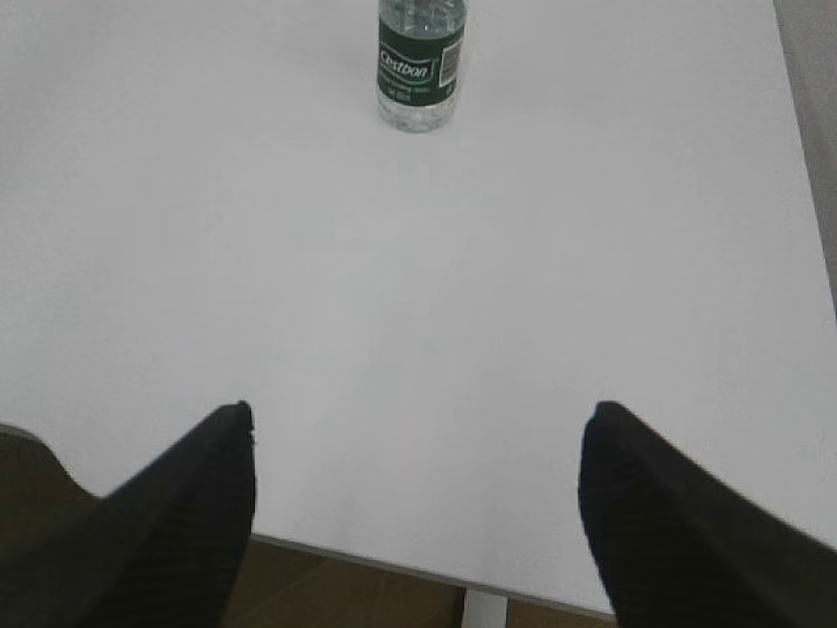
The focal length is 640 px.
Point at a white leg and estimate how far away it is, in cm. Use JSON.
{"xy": [483, 609], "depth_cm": 92.6}
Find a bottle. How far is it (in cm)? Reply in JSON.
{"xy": [421, 62], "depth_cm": 42.0}
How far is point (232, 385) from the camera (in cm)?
35.8
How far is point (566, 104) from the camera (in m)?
0.50
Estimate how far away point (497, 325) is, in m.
0.39
